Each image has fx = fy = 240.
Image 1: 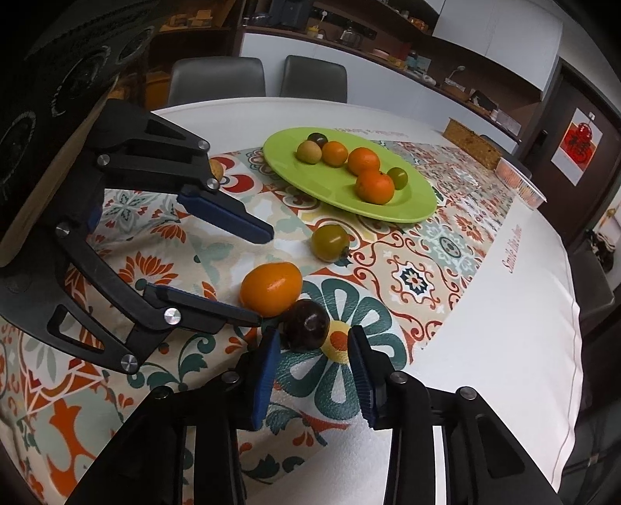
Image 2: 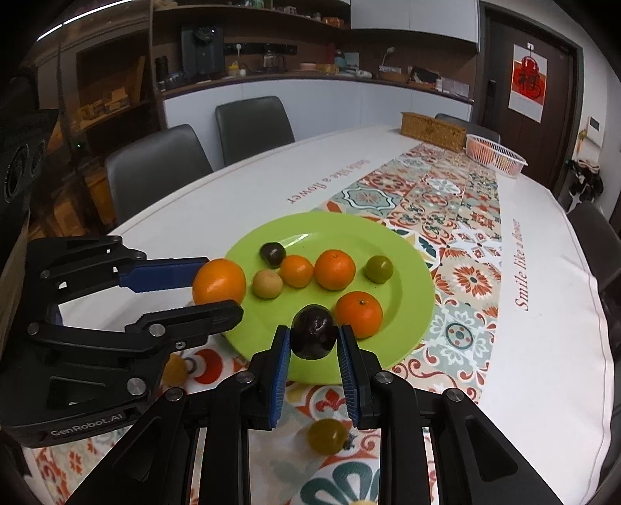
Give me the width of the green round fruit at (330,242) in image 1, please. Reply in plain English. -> The green round fruit at (330,242) in image 1 is roughly 0.027m across.
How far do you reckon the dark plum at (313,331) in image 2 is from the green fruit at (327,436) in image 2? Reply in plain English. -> The distance separating the dark plum at (313,331) in image 2 and the green fruit at (327,436) in image 2 is roughly 0.077m.
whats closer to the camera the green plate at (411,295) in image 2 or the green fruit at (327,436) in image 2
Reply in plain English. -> From the camera's viewpoint, the closer of the green plate at (411,295) in image 2 and the green fruit at (327,436) in image 2 is the green fruit.
